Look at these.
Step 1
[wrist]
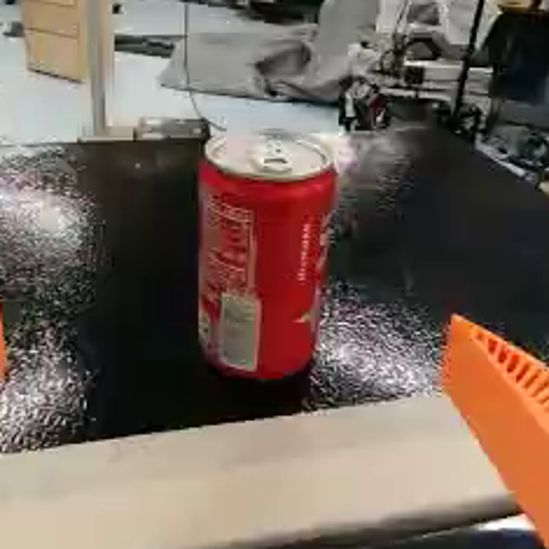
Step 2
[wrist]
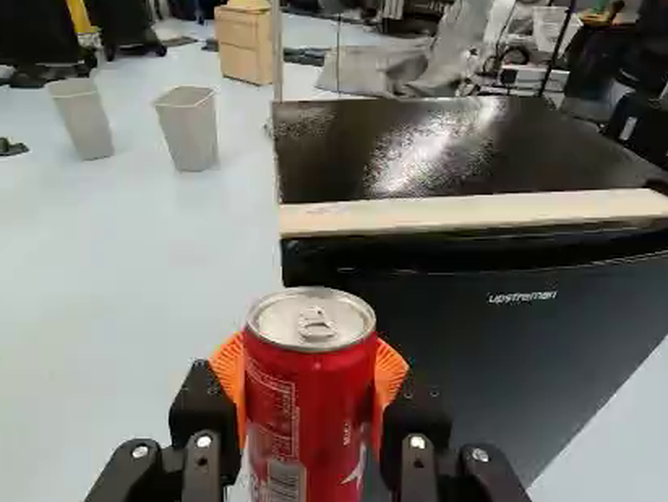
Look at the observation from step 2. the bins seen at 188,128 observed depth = 201.7 cm.
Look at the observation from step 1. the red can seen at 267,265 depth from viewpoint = 22.8 cm.
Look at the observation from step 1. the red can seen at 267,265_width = 5.3 cm.
